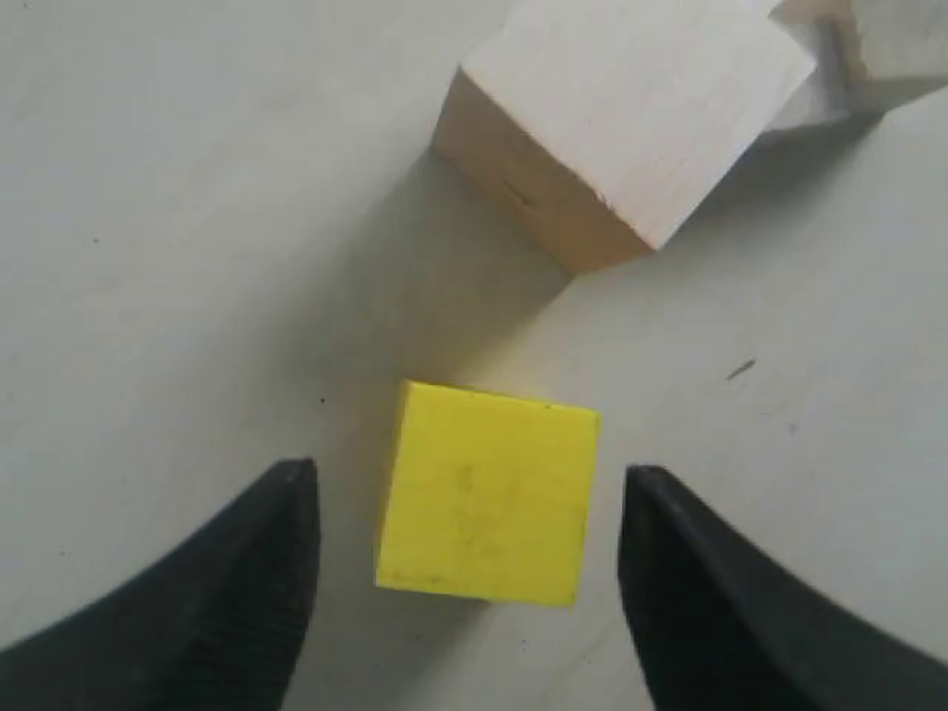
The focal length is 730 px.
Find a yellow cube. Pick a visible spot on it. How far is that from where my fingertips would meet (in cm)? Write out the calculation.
Where the fingertips would meet: pixel (481, 516), depth ≈ 12.0 cm
Yellow cube: pixel (489, 493), depth ≈ 21.0 cm
Ahead = object depth - fingertip depth = 21.0 - 12.0 = 9.0 cm
Right of the fingertips ≈ 0.4 cm
Down from the fingertips ≈ 1.8 cm
Straight-line distance = √(ahead² + right² + down²) = √(9.0² + 0.4² + 1.8²) = 9.2 cm
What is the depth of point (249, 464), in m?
0.264
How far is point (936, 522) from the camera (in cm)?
30.3
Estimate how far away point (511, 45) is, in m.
0.207
